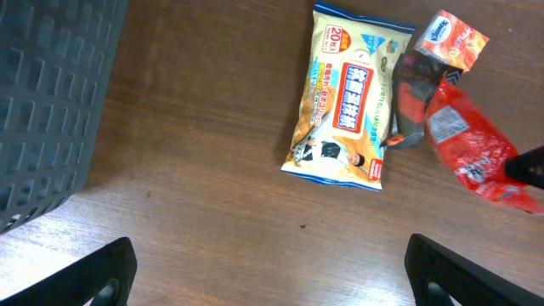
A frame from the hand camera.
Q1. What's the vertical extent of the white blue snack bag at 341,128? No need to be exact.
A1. 4 centimetres

